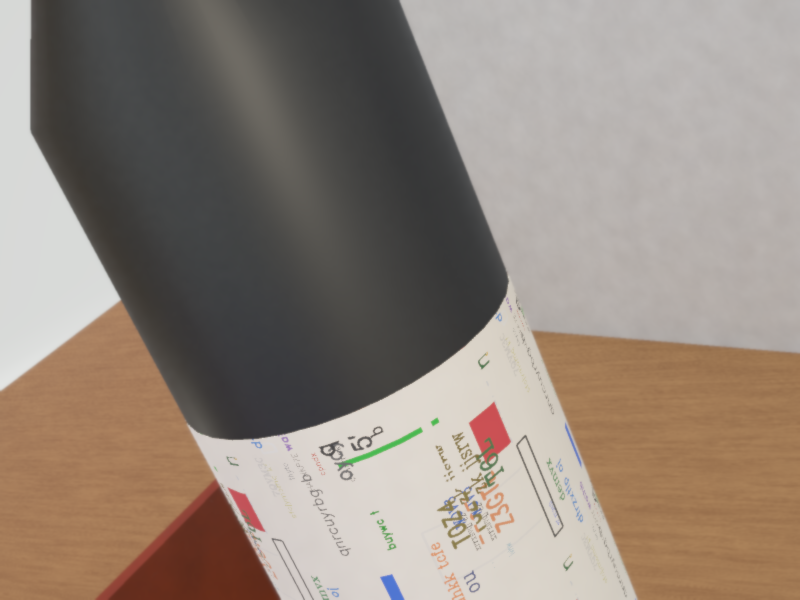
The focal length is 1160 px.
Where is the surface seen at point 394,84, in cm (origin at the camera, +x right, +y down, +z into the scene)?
(-0.1, -4.5, 24.4)

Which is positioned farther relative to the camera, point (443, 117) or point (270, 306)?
point (443, 117)

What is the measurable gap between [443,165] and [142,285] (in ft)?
0.232

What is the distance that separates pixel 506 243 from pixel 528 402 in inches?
137.37

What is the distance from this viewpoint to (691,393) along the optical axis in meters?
3.152

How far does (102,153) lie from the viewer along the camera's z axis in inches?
9.15

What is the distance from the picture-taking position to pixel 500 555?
0.883 ft

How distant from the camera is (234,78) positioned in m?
0.223

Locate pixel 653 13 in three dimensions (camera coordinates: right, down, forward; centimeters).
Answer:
(62.8, -71.0, 286.6)

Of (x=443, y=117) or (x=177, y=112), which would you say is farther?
(x=443, y=117)

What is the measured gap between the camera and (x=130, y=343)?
17.919ft

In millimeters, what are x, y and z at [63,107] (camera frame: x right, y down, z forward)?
(-68, -39, 234)

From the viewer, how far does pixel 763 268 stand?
3053 mm

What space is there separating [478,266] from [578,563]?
0.264 feet

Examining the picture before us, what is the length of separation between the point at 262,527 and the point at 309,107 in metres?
0.104

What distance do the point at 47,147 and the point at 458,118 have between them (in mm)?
3388

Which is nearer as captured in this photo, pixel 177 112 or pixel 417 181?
pixel 177 112

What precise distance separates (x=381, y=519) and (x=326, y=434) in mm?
25

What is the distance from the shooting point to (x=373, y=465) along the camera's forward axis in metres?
0.254

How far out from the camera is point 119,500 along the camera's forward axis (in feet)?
13.017

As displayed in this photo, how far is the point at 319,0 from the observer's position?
0.757ft
